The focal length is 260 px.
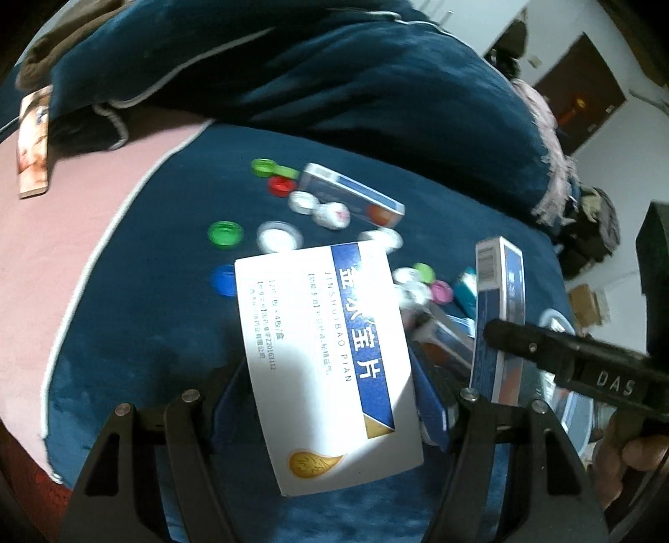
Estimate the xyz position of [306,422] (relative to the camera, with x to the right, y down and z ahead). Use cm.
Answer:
(-1.0, 5.2, 8.2)

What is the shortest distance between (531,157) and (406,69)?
372 millimetres

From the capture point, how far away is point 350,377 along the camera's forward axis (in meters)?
0.087

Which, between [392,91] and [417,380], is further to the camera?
[392,91]

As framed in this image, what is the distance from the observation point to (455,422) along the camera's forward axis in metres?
0.062

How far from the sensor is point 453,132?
14.58 inches

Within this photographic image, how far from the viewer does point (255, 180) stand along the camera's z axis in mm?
296

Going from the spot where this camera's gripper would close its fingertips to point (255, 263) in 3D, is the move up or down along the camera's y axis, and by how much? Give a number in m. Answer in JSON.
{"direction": "up", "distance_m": 0.041}

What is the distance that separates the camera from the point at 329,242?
11.37 inches

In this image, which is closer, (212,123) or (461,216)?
(212,123)

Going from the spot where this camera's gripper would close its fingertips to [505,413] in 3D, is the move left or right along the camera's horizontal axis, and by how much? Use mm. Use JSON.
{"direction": "right", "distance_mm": 56}

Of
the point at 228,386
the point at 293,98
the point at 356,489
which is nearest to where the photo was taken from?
the point at 228,386

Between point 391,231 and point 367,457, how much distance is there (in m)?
0.279

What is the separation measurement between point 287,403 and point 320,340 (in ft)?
0.086

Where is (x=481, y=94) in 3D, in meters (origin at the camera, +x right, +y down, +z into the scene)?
(0.276, -0.346, 0.327)

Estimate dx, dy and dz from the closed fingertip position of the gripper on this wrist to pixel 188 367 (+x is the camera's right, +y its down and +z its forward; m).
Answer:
(-0.115, 0.036, 0.041)

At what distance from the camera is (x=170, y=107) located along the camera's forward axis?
298 mm

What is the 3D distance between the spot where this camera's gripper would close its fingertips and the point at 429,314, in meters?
0.158

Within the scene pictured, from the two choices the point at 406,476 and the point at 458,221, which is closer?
the point at 406,476

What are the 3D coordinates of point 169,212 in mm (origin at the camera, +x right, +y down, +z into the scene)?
(-175, -71, 227)

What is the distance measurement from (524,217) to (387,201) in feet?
1.751

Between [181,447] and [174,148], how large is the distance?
36.0 centimetres

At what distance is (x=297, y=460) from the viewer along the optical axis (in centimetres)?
7.7

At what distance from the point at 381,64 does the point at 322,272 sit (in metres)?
0.378

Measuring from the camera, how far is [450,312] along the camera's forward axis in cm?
30.6

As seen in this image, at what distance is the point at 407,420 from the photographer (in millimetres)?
85

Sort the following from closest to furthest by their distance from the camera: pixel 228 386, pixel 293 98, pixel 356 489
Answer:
pixel 228 386 → pixel 356 489 → pixel 293 98
